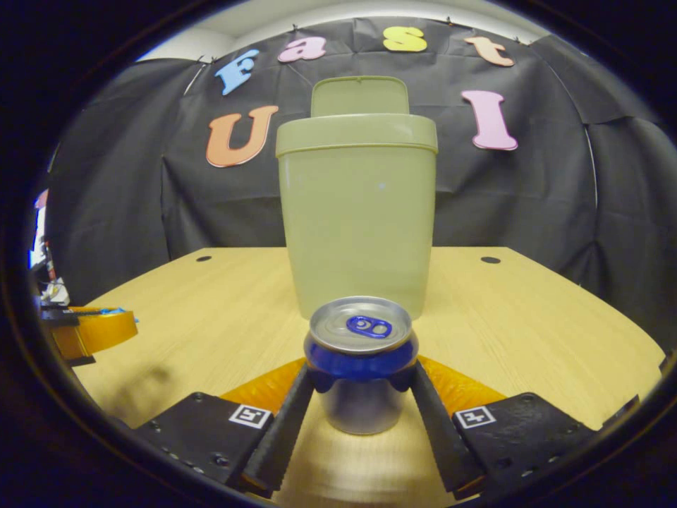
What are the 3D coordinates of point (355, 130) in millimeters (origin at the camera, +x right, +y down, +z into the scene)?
(15, -160, 220)

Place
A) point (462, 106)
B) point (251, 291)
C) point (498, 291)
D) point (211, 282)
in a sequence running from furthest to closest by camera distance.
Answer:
point (462, 106) → point (211, 282) → point (251, 291) → point (498, 291)

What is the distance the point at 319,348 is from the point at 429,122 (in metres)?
0.284

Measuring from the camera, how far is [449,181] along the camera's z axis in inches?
24.67

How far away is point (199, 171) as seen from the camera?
75.4 cm

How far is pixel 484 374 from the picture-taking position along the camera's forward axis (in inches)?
6.54

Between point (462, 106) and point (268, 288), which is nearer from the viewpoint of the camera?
point (268, 288)

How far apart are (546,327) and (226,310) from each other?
516mm

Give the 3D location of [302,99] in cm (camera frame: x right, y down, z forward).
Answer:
(-16.6, -69.1, 67.5)

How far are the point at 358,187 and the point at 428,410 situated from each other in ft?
0.793

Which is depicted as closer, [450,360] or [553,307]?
[450,360]

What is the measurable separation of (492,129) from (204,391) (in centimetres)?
97.7

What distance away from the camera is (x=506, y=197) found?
0.575m

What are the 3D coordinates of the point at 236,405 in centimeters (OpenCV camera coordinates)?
(-4.7, 7.1, 6.7)

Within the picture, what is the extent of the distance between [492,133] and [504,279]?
56.1 cm

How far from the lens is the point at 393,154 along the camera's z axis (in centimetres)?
22.5

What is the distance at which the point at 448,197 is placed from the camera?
643 millimetres

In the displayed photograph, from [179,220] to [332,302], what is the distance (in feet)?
3.400

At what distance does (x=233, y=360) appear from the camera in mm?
224

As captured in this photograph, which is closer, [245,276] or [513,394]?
[513,394]

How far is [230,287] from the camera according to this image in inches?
17.40

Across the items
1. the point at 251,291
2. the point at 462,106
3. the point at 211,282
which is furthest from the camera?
the point at 462,106

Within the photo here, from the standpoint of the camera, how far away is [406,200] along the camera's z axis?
0.245m
